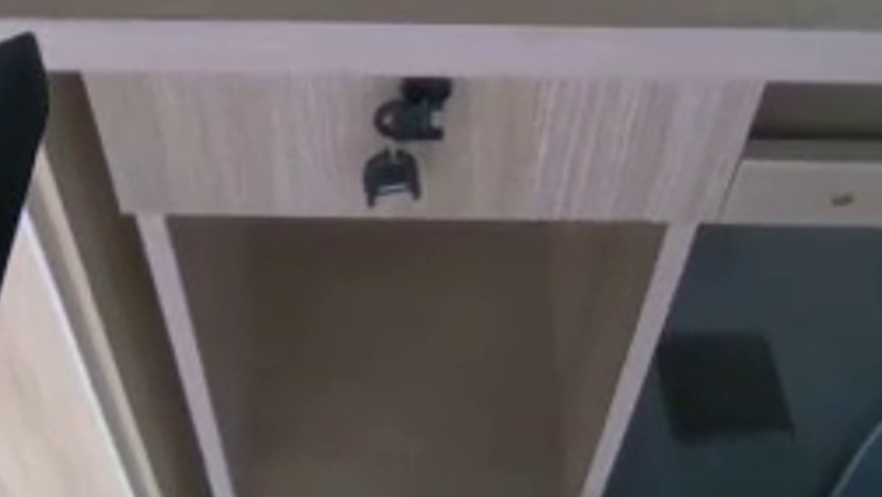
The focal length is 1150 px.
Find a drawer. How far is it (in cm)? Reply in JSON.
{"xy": [225, 145], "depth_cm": 51.9}
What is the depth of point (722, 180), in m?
0.54
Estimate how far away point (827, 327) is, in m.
1.15
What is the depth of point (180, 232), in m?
0.63
